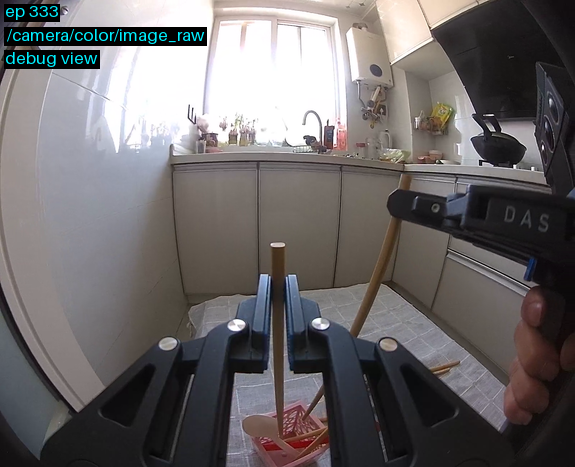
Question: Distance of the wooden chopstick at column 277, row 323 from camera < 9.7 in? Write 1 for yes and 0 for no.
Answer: 1

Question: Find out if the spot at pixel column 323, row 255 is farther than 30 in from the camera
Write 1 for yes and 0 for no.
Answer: 1

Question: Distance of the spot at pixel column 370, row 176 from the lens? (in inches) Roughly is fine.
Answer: Approximately 41 in.

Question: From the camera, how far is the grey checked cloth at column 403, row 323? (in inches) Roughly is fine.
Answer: Depth: 18 in.

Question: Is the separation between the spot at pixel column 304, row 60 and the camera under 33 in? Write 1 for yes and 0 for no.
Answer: 0

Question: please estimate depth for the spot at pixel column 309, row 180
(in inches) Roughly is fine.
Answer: That's 39 in.

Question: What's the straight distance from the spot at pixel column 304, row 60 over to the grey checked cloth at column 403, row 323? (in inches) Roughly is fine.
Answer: Approximately 75 in.

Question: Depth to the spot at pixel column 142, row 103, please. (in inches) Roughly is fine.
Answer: About 21 in from the camera.

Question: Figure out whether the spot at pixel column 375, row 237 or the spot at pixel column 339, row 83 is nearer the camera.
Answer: That's the spot at pixel column 375, row 237.

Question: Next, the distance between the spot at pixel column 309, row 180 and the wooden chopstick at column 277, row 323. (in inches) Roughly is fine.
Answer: ~37 in

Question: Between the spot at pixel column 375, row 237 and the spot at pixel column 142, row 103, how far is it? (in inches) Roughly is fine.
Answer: Close to 47 in.

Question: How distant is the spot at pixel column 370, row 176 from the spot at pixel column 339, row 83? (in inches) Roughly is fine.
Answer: 40 in

